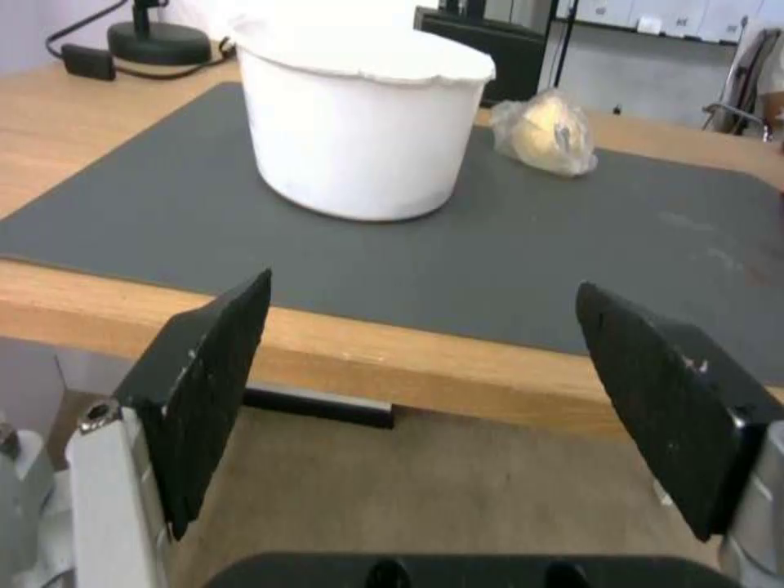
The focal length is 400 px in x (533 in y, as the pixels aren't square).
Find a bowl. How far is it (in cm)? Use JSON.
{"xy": [358, 131], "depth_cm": 28.7}
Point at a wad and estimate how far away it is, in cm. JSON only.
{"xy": [542, 131], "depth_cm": 45.2}
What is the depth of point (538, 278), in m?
0.31
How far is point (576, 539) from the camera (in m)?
1.06
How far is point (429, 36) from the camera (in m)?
0.42
